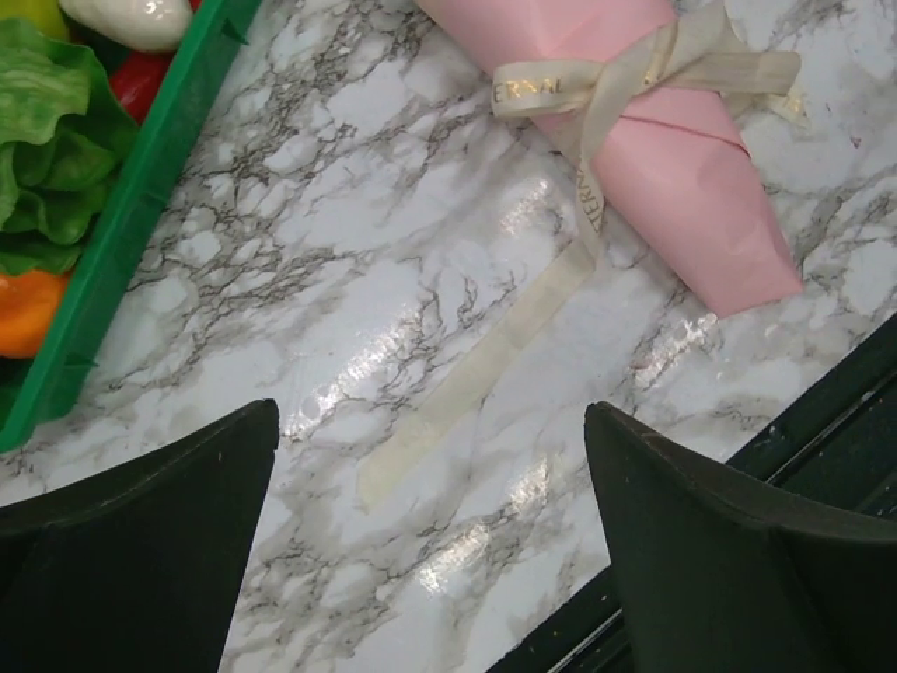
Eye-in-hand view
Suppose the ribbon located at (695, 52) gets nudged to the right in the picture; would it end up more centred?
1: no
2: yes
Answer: 1
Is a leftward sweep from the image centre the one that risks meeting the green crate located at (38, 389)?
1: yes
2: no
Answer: 1
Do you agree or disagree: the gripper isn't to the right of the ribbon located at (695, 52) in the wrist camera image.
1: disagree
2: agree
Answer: 2
